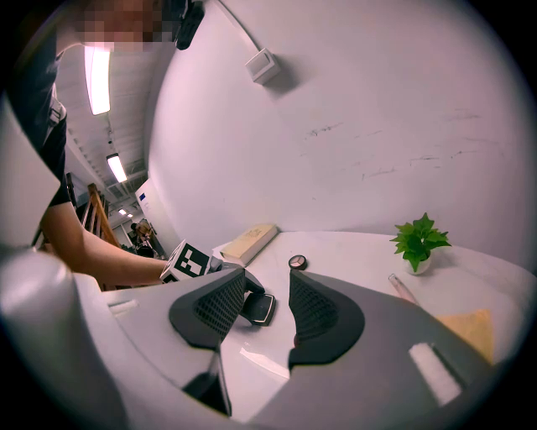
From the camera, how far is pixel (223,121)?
Roughly 0.463 metres
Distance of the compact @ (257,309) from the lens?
Roughly 0.223 metres
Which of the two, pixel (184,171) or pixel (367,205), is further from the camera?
Pixel (184,171)
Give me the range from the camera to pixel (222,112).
Roughly 0.445 metres
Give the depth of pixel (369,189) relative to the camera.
Roughly 0.296 metres
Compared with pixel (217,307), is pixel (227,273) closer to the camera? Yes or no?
No
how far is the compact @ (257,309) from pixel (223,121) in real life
Roughly 0.658 metres
